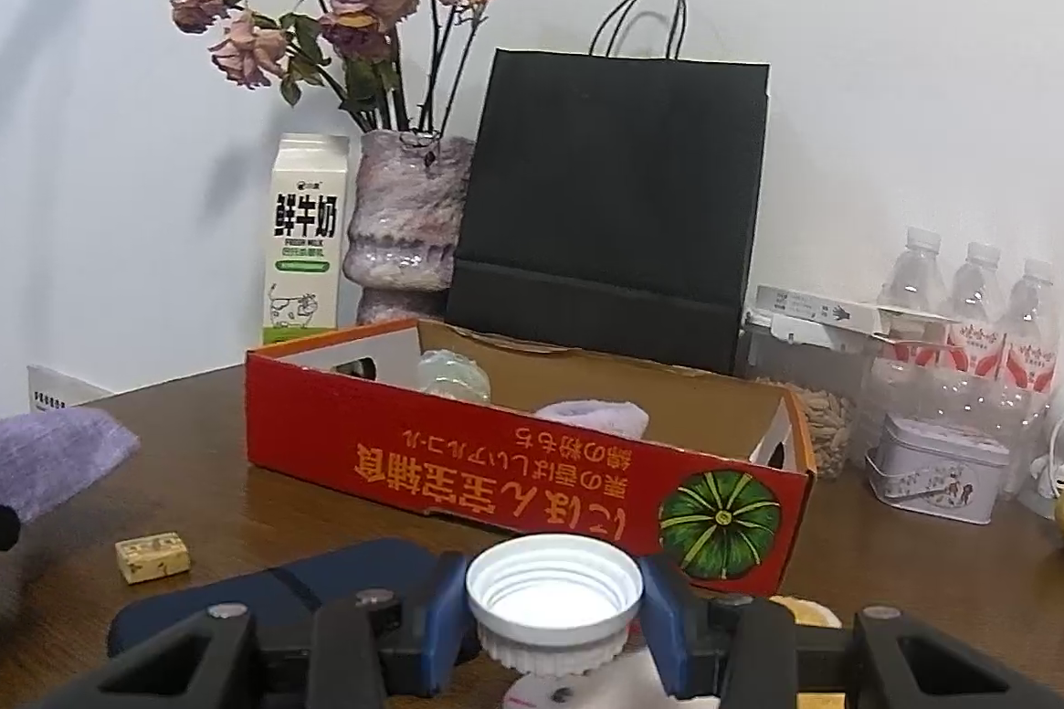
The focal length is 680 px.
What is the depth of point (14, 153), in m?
0.956
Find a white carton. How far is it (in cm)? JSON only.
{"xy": [306, 192], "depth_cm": 57.5}
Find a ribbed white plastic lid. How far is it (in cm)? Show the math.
Pixel: (554, 600)
Edge pixels: (469, 604), (638, 604)
Size in the image = 638 − 469 = 169 px
True size ≈ 3.1 cm
Depth = focal length × true size / size in the image = 680 × 3.1 / 169 = 12.5 cm
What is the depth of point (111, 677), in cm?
6.5
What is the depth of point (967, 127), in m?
0.523
